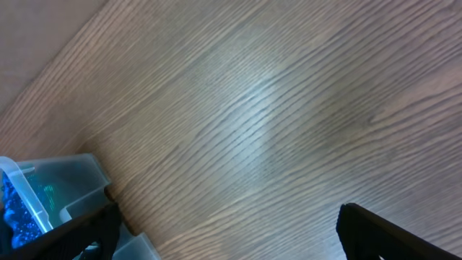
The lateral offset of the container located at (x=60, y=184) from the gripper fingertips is 240 millimetres to the left.
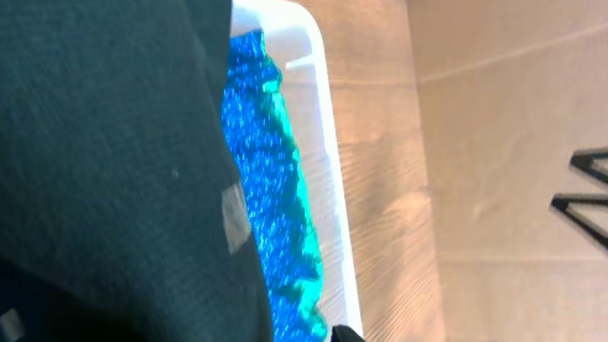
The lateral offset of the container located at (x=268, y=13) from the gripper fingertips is 14 millimetres to the right.
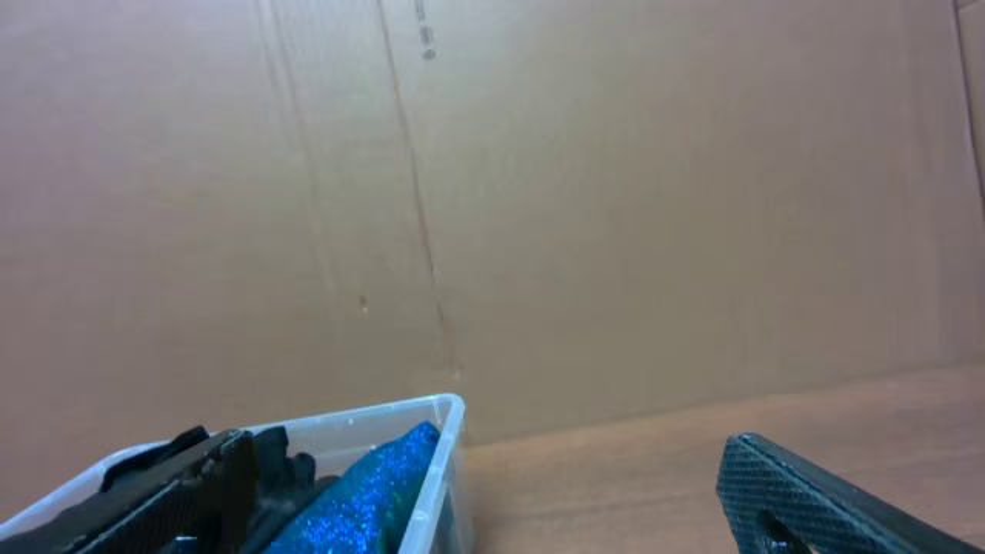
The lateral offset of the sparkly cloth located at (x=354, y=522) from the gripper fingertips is 91 millimetres to the left.
